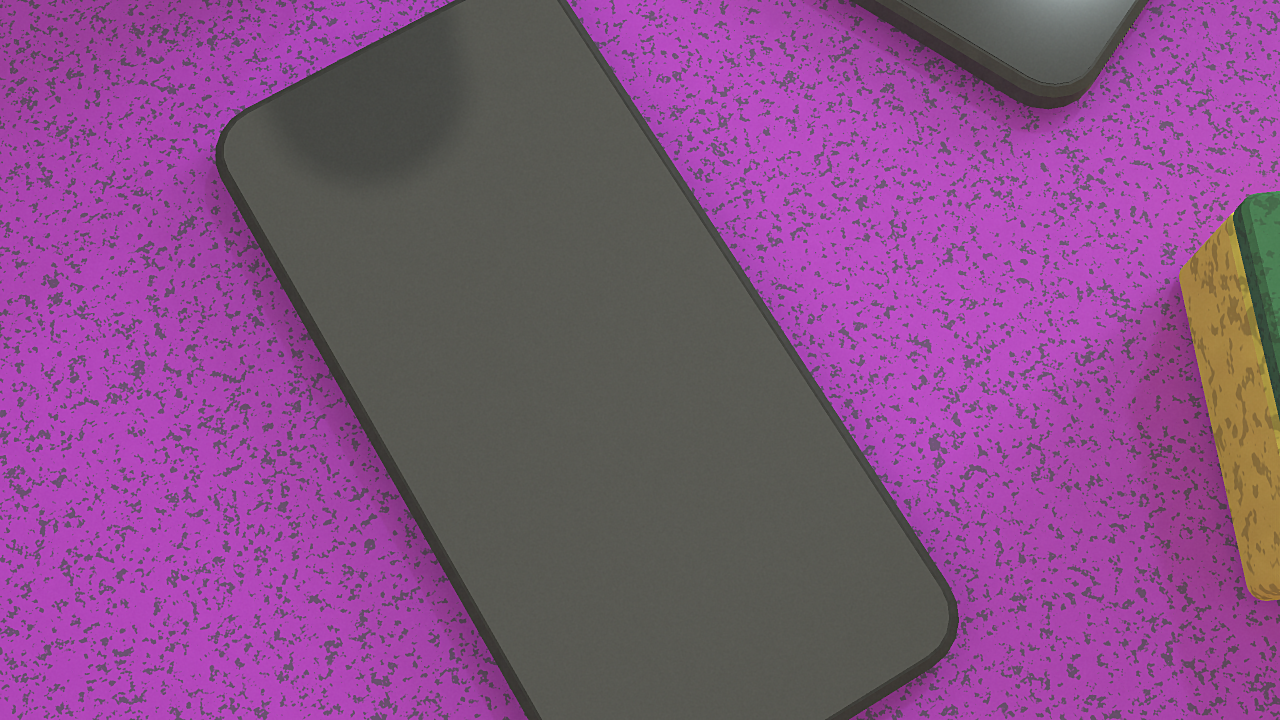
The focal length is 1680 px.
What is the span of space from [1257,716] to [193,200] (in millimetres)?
212

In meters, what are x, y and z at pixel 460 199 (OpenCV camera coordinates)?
(-0.033, -0.029, 0.307)

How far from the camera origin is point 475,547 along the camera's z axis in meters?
0.288

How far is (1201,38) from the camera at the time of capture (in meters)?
0.327

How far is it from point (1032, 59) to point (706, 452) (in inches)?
3.88

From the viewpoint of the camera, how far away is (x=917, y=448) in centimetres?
30.2

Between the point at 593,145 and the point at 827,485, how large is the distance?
0.076 meters

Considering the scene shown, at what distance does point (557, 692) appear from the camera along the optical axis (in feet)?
0.921

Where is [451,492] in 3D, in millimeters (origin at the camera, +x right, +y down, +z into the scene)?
(-33, 23, 290)

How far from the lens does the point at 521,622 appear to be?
284 mm

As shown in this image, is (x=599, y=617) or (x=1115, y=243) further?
(x=1115, y=243)

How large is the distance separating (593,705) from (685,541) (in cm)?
3.2

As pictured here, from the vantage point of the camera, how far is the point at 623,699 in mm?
280

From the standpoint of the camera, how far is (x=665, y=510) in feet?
0.951

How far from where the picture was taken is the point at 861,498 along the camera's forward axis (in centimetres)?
29.1

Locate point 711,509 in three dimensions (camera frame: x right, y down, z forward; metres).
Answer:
(0.012, 0.026, 0.290)

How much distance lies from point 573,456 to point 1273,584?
0.396 feet

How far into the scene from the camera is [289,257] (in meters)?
0.303
